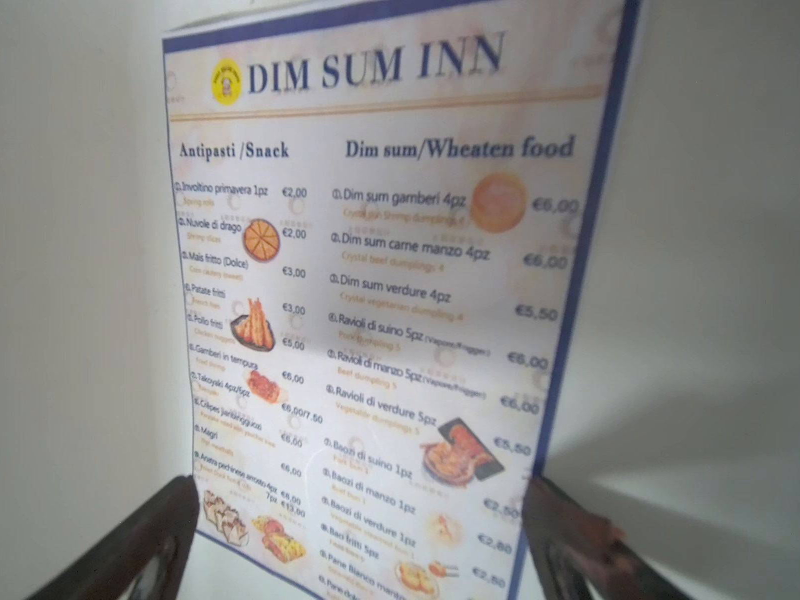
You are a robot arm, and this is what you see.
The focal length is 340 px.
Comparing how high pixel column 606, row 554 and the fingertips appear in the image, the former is lower.
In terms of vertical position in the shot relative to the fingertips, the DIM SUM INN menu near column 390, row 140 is further up.
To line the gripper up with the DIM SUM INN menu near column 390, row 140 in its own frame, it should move 0.6 cm right and 8.3 cm up.
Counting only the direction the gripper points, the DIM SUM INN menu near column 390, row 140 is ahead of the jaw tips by 3.6 cm.
